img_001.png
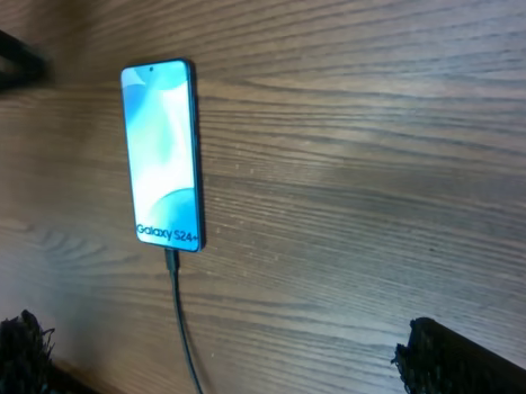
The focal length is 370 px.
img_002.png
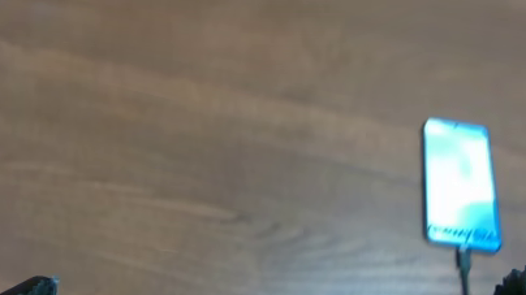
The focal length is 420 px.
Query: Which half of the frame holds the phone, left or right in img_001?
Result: Left.
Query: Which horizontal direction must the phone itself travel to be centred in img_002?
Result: Left.
